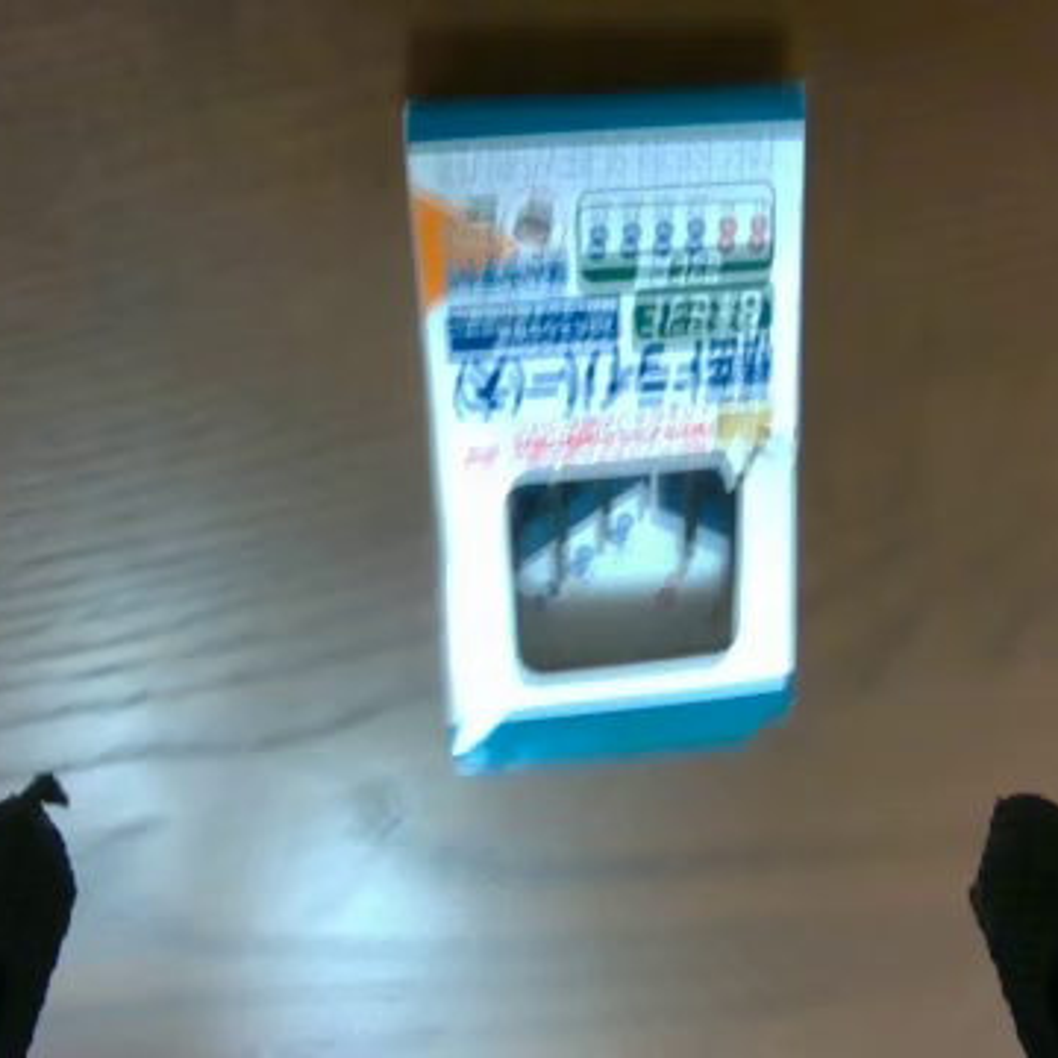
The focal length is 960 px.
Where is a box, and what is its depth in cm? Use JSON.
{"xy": [603, 204], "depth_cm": 17.8}
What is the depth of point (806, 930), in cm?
26.0
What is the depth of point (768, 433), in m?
0.195
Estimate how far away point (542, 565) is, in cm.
20.1
